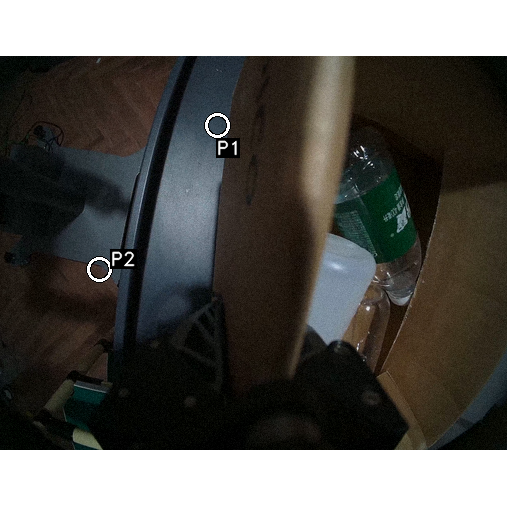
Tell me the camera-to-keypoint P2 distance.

95.6 centimeters

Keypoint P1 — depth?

29.8 centimeters

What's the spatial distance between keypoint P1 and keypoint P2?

103.6 centimeters

